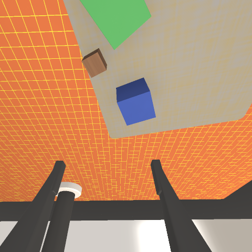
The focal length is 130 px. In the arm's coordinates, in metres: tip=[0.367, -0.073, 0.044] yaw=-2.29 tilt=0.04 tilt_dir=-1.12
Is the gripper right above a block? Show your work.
Block: at (135, 102)
Going straight down, the gripper lands at: (109, 95)
Offset right in the image ≈ 0.035 m
Offset up in the image ≈ 0.012 m (as if seen from straight overhead; perspective puts the point's pixel below the landing spot)
Image right, in the arm's axes = (cos(yaw), sin(yaw)) = (cos(-2.29), sin(-2.29)) = (-0.659, -0.752)
Image up, in the arm's axes = (-sin(yaw), cos(yaw)) = (0.752, -0.659)
Move = offset right · image right + offset up · image up = 0.035 · (-0.659, -0.752) + 0.012 · (0.752, -0.659) = (-0.014, -0.034) m
Goal = tip + move = (0.367, -0.073) + (-0.014, -0.034) = (0.353, -0.107) m
Length of the move = √((-0.014)² + (-0.034)²) = 0.037 m
Lined up (within 0.02 m)? 0.037 ≥ 0.02, so no
